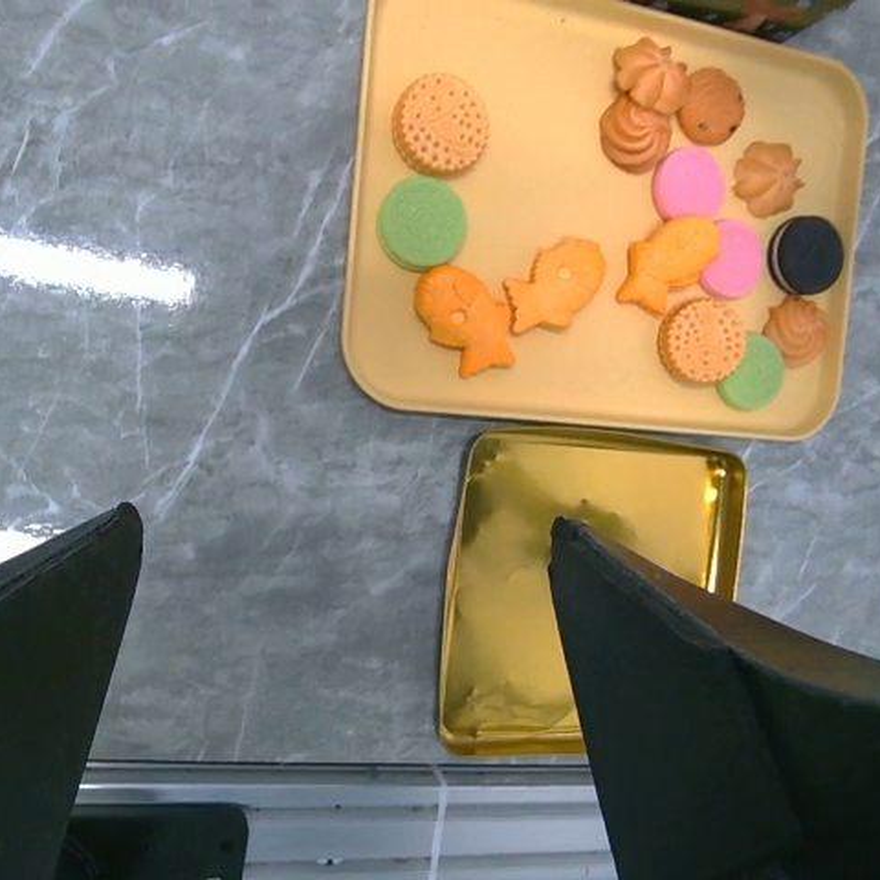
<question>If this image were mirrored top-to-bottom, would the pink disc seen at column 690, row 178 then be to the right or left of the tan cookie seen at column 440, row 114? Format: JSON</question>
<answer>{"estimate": "right"}</answer>
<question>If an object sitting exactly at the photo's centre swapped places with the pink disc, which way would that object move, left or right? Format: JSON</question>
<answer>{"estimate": "right"}</answer>
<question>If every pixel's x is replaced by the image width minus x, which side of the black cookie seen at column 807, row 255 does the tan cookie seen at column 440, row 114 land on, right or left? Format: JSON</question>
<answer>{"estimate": "right"}</answer>
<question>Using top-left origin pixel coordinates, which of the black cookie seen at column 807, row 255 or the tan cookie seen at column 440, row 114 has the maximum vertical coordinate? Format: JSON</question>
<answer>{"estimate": "the black cookie"}</answer>
